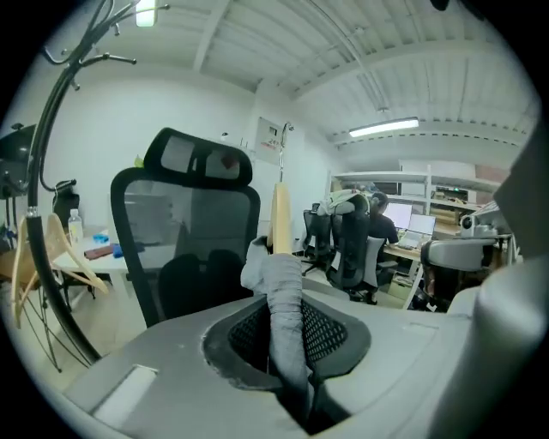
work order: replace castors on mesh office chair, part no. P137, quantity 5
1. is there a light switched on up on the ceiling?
yes, there's a bright light on the ceiling.
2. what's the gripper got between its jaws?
a grey piece of cloth
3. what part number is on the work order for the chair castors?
P137
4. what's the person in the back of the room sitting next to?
a desk with screens on it
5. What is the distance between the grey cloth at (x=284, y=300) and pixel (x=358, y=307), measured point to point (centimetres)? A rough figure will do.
5 centimetres
